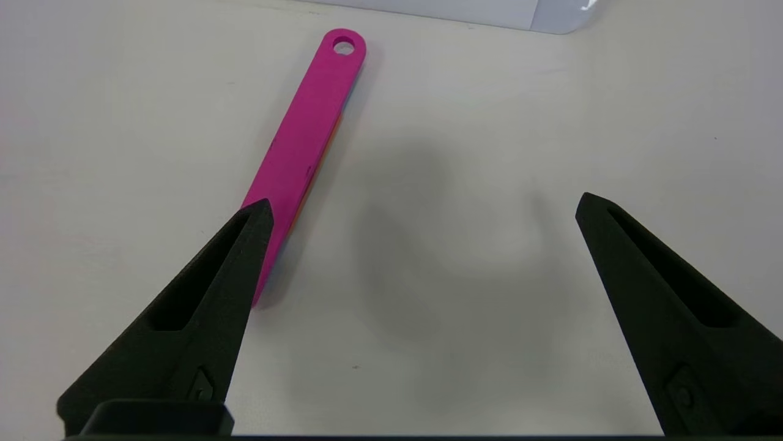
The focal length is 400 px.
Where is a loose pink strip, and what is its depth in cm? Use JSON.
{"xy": [305, 147], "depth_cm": 16.2}
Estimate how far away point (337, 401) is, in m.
0.151
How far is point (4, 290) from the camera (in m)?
0.153
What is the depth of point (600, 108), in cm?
19.6
